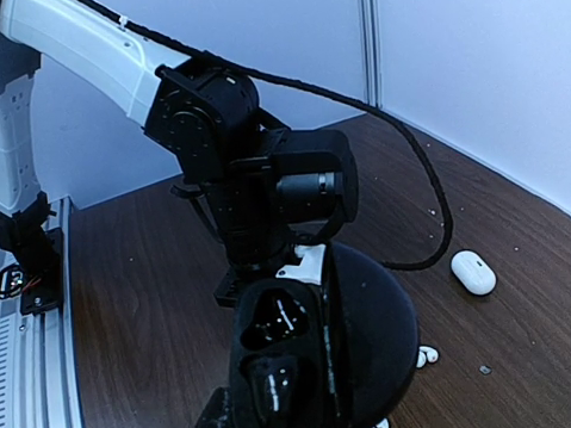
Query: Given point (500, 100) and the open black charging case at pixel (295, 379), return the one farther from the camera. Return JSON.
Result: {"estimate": "point (500, 100)"}
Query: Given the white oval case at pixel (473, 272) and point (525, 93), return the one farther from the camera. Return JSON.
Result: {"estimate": "point (525, 93)"}
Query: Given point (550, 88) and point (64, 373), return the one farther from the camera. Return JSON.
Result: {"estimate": "point (550, 88)"}
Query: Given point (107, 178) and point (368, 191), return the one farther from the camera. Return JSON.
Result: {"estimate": "point (107, 178)"}
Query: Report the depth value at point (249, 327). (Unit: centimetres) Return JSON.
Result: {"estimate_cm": 9}
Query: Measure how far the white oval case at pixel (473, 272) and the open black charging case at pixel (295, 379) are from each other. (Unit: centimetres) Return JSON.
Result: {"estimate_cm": 43}
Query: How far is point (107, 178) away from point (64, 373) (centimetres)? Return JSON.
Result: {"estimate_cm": 45}
